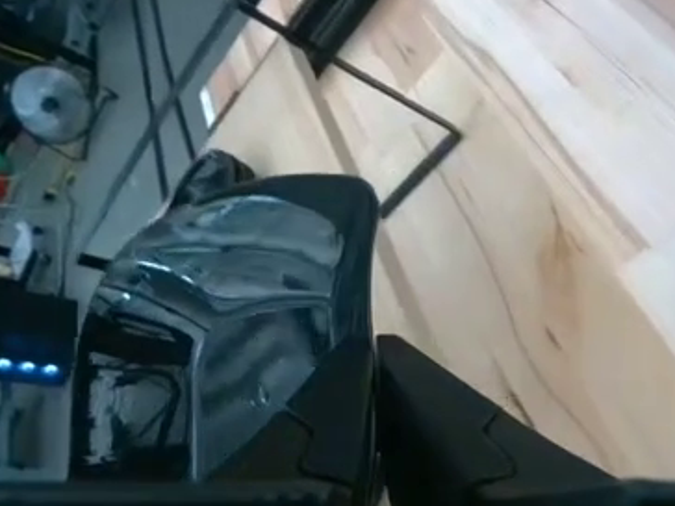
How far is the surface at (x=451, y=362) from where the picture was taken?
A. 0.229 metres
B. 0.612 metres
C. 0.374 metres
C.
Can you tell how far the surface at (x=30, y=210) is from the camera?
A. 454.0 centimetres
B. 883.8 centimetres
A.
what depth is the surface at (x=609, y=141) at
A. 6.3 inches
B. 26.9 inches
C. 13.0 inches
C.
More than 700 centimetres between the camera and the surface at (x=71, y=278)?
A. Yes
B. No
B.
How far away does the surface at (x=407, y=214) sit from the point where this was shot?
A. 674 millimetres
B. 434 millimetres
B.
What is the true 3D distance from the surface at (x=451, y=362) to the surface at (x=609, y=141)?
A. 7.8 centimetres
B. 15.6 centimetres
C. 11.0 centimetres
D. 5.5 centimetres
B.
